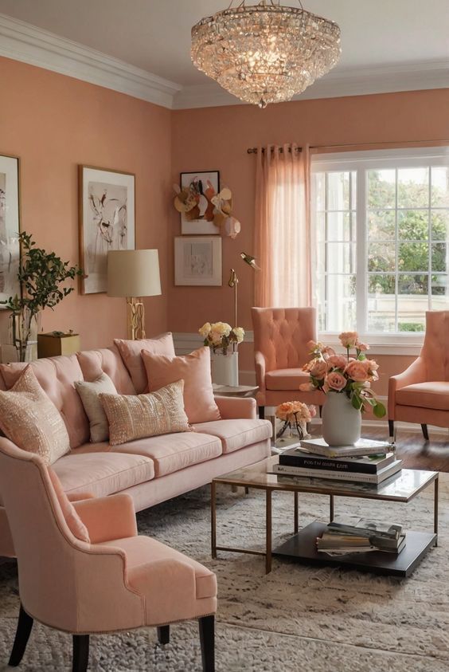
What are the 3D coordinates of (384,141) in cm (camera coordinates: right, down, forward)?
(138, -167, 716)

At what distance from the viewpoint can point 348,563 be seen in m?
3.76

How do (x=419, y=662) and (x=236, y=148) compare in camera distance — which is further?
(x=236, y=148)

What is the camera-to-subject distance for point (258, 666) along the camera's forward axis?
2889 millimetres

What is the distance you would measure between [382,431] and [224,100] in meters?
3.31

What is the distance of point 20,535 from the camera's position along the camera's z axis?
272 centimetres

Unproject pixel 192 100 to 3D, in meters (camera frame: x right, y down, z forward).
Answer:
(-0.30, -2.20, 7.74)

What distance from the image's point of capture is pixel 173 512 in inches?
185

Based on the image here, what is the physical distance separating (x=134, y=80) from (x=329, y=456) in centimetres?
451

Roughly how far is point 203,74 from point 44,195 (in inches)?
76.0

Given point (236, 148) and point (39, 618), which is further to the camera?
point (236, 148)

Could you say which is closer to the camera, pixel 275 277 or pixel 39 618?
pixel 39 618

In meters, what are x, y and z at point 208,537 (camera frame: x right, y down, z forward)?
(-0.08, 1.04, 4.28)

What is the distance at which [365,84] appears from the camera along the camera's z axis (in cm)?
713

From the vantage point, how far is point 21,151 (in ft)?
19.6

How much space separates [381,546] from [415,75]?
14.7ft

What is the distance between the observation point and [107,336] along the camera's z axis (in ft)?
23.2

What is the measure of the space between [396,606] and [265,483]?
2.64 feet

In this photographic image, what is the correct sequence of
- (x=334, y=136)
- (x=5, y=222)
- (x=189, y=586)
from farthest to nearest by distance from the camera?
(x=334, y=136)
(x=5, y=222)
(x=189, y=586)

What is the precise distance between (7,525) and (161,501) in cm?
104

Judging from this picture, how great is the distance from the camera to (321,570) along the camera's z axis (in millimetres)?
3783

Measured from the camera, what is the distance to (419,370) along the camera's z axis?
21.6ft

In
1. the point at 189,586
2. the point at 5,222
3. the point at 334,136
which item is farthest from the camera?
the point at 334,136
